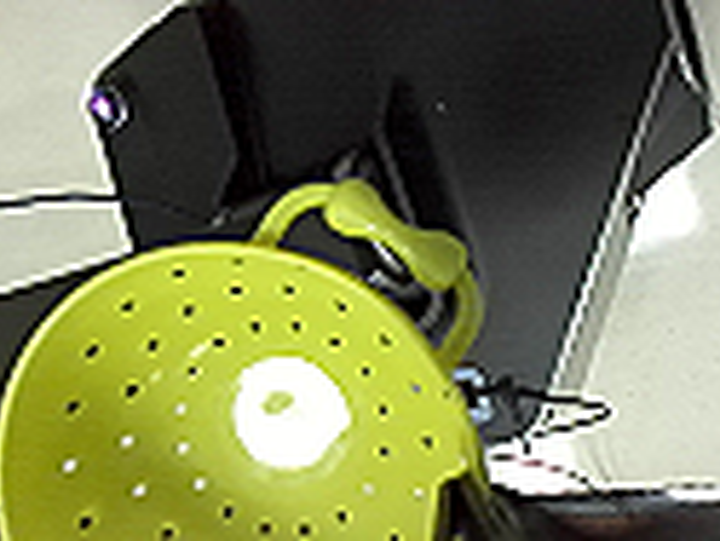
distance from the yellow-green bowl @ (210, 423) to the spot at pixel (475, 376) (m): 0.340
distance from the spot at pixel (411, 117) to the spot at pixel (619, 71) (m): 0.166
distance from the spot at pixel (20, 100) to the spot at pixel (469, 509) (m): 1.448
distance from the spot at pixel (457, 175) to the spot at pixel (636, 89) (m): 0.147
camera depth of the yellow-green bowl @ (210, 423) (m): 0.154
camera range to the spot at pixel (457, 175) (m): 0.437
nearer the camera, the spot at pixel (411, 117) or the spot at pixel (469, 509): spot at pixel (469, 509)
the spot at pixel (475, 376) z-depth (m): 0.457
